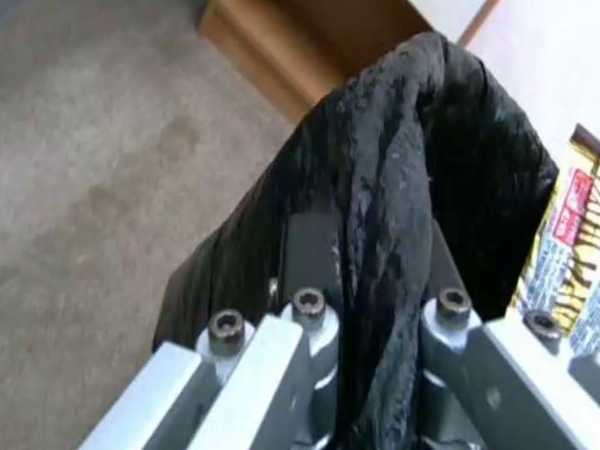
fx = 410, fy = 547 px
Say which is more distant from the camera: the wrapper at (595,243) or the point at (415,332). wrapper at (595,243)
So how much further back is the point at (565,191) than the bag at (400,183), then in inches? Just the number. 4.3
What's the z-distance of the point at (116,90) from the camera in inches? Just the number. 22.7
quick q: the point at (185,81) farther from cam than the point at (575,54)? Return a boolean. false
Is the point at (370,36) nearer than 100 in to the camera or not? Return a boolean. true
